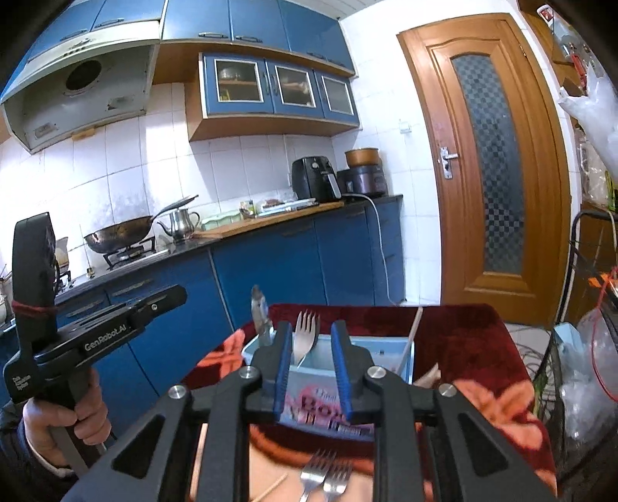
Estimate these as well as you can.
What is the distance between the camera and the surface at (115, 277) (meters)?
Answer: ~0.527m.
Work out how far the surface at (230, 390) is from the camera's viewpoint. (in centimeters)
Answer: ~6.9cm.
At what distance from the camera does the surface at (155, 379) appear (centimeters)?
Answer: ~63.3cm.
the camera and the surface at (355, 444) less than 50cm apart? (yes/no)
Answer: Yes.
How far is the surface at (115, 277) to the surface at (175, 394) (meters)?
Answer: ~0.702m.
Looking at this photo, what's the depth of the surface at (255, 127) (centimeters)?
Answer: ~112.8cm.
